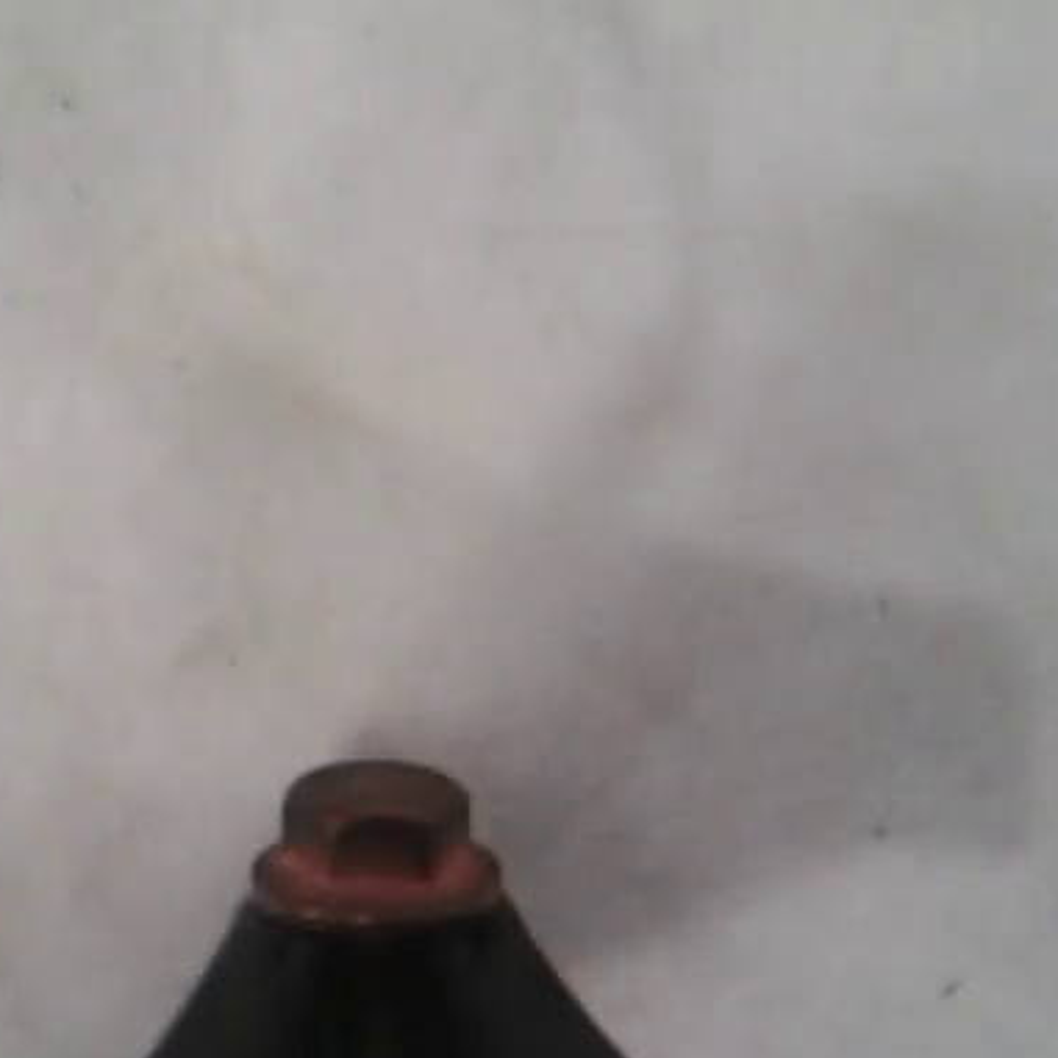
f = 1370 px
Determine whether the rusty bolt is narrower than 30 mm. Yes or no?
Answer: Yes
